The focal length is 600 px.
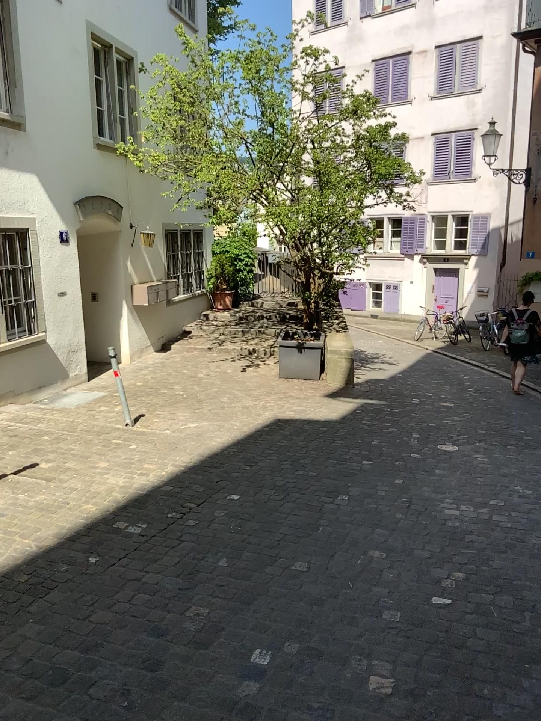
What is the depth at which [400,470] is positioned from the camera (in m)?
4.89

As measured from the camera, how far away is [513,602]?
112 inches

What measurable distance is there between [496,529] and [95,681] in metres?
2.52

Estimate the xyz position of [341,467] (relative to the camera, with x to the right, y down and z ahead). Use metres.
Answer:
(0.57, 0.90, 4.95)

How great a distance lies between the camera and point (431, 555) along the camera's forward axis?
3.37 m

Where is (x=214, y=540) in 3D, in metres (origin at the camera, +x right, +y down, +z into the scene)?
(-0.34, 1.08, 3.54)

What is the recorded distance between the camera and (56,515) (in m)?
3.89

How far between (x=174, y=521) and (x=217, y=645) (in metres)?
1.39

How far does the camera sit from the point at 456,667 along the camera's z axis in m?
2.37

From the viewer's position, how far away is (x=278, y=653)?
2.45 meters

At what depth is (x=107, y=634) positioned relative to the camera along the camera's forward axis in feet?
8.50

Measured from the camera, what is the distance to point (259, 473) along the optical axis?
15.8 feet

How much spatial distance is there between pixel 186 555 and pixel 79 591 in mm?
623

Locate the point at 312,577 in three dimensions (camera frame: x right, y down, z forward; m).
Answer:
(0.21, 1.13, 3.09)

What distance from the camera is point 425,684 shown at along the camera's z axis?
7.44ft
